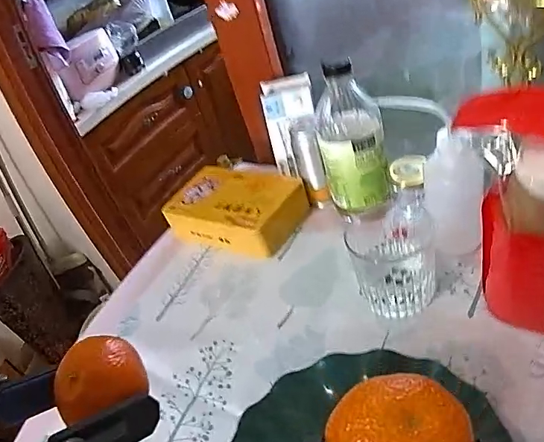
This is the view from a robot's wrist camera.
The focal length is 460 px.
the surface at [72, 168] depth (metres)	1.196
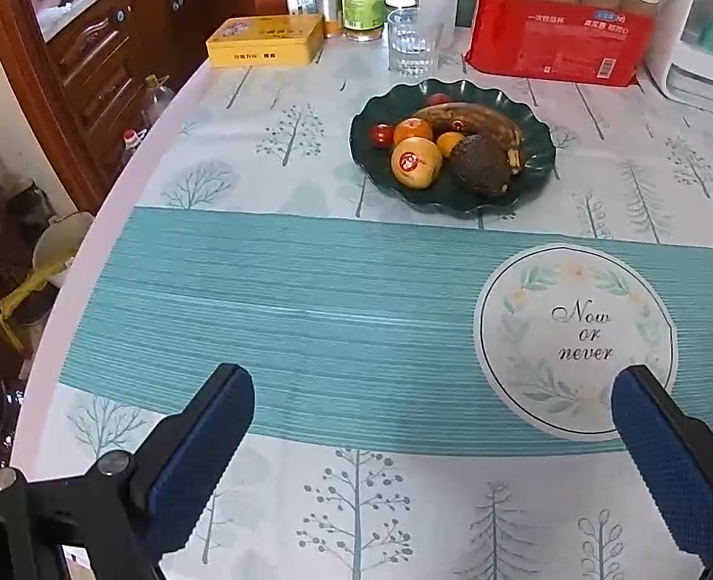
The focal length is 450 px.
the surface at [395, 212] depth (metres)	0.465
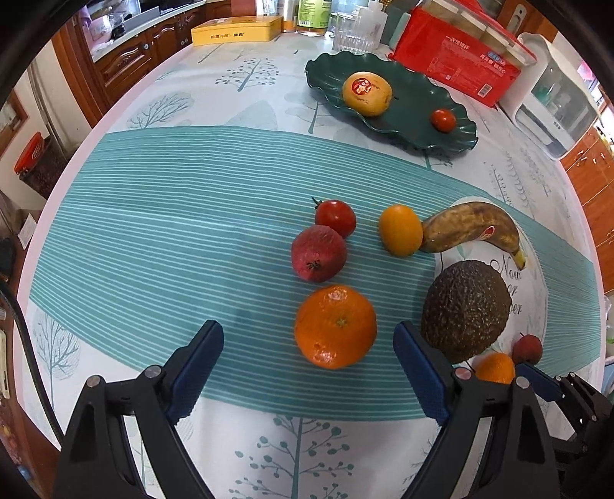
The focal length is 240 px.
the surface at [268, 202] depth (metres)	0.174
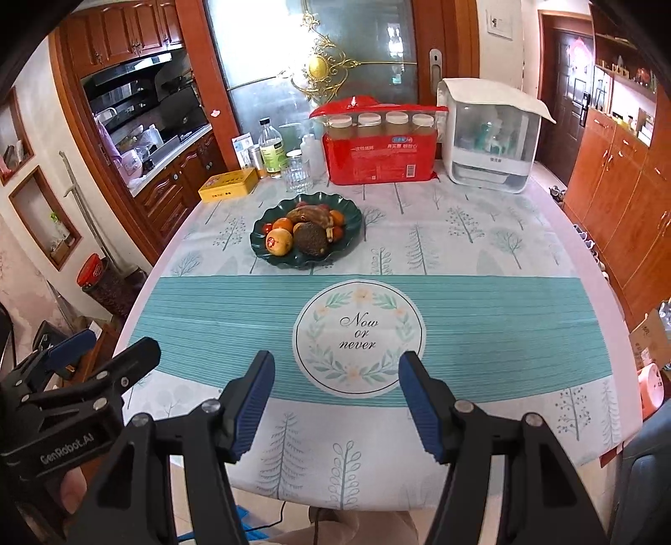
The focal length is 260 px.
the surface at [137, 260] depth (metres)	1.262
